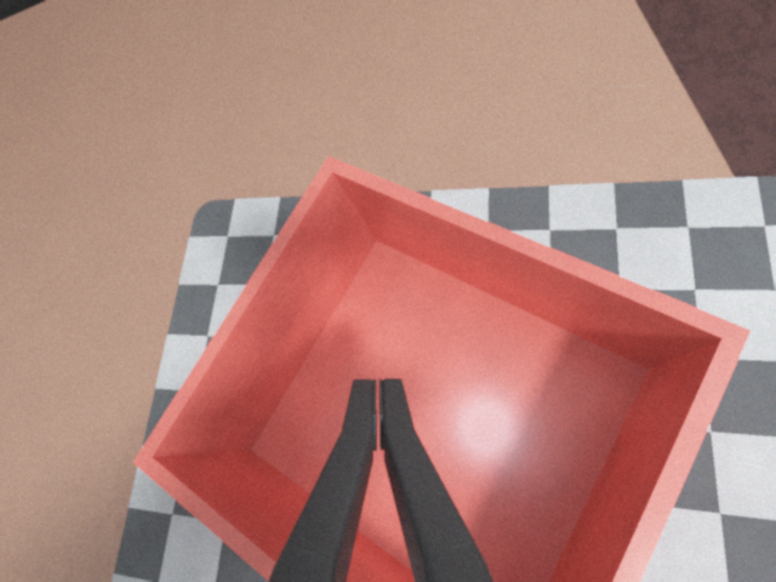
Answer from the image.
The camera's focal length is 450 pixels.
How far left or right of the fingertips is pixel (303, 232)? [mm] Use a full sentence.
The side-to-side move that centers the gripper on pixel (303, 232) is 35 millimeters to the left.
Left of the end effector or right of it, where's pixel (423, 132)? Use a full sentence.
From the hand's current position, pixel (423, 132) is to the right.
In the direction the gripper is pointing, how far off is the bin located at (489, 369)? [mm] Use a full sentence.
Looking down the gripper's axis, the fingertips are behind the bin by 86 millimeters.
How much up or down, in gripper terms, separates the jaws' aim from pixel (423, 132)? [mm] Use a full sentence.
The tool-frame vertical offset from the gripper line to pixel (423, 132) comes out to 93 millimeters up.
how should u move the fingers to reach pixel (73, 571) (side, height, depth)
[mm] Use a full sentence.
To touch pixel (73, 571), the robot must shift its gripper 190 millimeters to the left, 168 millimeters down and 79 millimeters forward.
How far should I advance the hand so its fingertips are level with pixel (303, 232)? [mm] Use a full sentence.
In the pointing direction, the distance still to close between the jaws and pixel (303, 232) is 77 millimeters.
